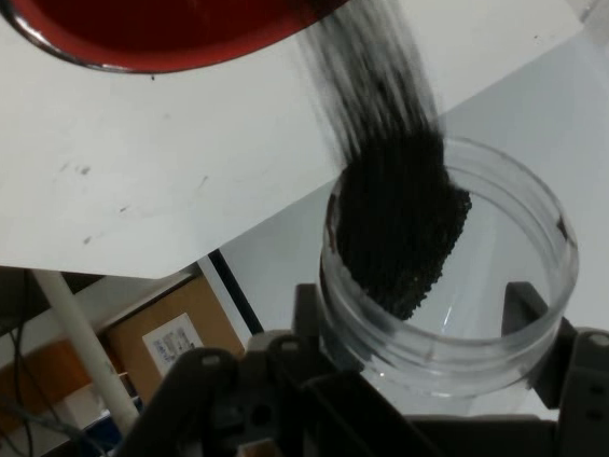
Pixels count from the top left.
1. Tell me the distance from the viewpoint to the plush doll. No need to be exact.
Not visible.
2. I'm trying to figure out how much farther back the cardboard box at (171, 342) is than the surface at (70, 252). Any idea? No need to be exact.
Roughly 30in.
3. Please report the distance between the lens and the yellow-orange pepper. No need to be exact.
No yellow-orange pepper in view.
